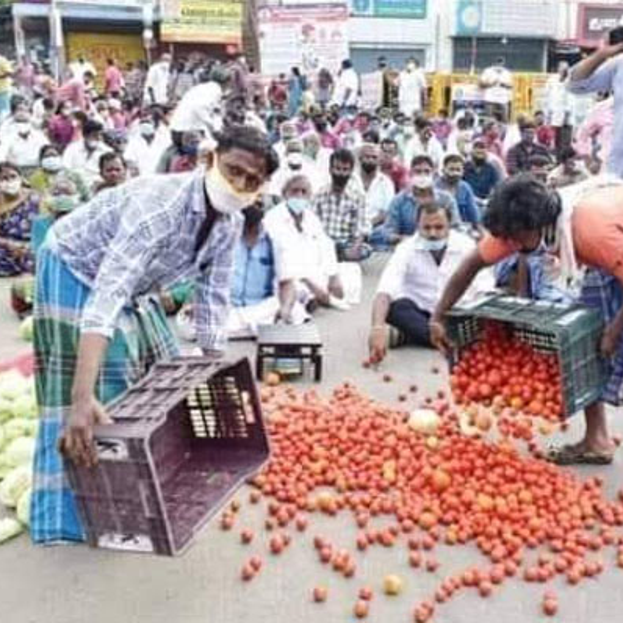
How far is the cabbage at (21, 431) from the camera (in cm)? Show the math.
Edges: (2, 429), (36, 429)
True span ~ 17.3 cm
Span in the image = 36 - 2 = 34 px
Focal length ~ 1010 px
Distance = focal length * true span / span in the image = 1010 * 17.3 / 34 = 513.9 cm
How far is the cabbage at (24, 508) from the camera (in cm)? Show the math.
Edges: (27, 488), (25, 525)
True span ~ 15.9 cm
Span in the image = sqrt((27 - 25)**2 + (525 - 488)**2) = 37 px
Distance = focal length * true span / span in the image = 1010 * 15.9 / 37 = 434.0 cm
